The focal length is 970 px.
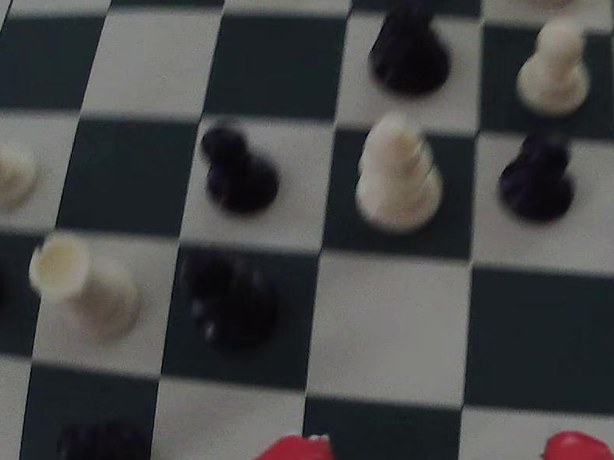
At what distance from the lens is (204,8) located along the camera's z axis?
0.855ft

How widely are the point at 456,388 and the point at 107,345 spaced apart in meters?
0.088

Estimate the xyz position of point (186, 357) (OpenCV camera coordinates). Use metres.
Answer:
(-0.030, 0.031, 0.233)

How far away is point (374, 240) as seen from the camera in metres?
0.236

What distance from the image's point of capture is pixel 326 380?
0.227 m

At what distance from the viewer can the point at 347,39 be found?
25.3cm

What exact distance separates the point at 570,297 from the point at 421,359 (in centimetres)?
3.9

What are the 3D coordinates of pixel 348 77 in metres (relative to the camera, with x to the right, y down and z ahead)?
(0.010, -0.040, 0.250)

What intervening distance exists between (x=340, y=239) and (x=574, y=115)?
0.068 metres

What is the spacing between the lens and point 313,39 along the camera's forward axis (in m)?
0.254

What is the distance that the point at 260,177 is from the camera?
236mm

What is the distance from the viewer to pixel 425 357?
0.226 metres

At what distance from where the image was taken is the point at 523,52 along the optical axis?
0.246 meters

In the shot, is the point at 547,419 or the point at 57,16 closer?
the point at 547,419

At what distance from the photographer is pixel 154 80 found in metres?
0.256

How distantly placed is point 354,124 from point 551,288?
6.5cm

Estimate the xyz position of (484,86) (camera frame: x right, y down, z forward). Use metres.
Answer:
(0.046, -0.038, 0.245)

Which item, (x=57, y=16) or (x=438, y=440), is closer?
(x=438, y=440)

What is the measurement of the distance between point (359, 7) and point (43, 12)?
0.096m

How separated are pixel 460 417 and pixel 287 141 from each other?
8.3 centimetres
